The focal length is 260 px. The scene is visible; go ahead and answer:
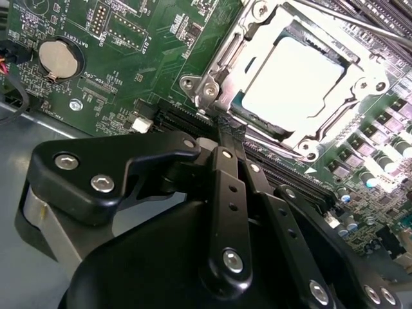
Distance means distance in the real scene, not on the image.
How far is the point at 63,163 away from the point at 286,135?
124 mm

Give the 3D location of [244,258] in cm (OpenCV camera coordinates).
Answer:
(1.0, 2.7, 6.5)

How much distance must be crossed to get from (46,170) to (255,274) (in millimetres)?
63

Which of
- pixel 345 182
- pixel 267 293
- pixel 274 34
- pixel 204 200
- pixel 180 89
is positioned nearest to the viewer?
pixel 267 293

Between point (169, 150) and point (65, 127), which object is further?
point (65, 127)

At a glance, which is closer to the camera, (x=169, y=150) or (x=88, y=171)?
(x=88, y=171)

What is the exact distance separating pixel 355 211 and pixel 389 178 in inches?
1.37

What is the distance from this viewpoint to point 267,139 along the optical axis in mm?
160

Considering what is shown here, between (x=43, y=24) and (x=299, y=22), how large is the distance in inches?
5.11

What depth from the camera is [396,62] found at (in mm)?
136

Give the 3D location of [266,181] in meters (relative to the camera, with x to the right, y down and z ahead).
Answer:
(0.028, 0.013, 0.118)

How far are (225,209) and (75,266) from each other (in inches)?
1.70

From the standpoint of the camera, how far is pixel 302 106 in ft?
0.47

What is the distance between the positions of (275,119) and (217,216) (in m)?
0.09

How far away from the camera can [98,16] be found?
5.06 inches

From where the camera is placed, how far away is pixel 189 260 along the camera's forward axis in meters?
0.07

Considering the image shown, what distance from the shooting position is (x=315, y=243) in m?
0.10

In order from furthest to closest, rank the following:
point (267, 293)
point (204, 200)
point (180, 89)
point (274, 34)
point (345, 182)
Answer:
point (345, 182) → point (180, 89) → point (274, 34) → point (204, 200) → point (267, 293)

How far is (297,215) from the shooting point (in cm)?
10.6

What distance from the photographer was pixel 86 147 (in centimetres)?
8.1

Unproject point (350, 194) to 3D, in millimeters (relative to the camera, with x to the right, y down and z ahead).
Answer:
(106, 30, 184)

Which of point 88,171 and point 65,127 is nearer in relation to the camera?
point 88,171

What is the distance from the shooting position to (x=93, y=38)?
0.439 ft
